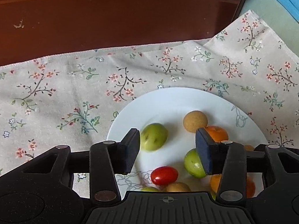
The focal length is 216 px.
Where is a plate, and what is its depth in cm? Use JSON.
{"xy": [168, 101], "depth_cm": 27.9}
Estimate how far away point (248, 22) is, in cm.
34.7
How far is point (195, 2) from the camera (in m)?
0.33
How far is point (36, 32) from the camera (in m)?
0.24
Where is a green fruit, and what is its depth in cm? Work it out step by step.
Pixel: (153, 137)
Endpoints: (154, 122), (154, 151)
Span in pixels = 151 - 122 = 29 px
Real span ≈ 3.1 cm
Depth = focal length * real span / span in pixels = 216 * 3.1 / 29 = 23.1 cm
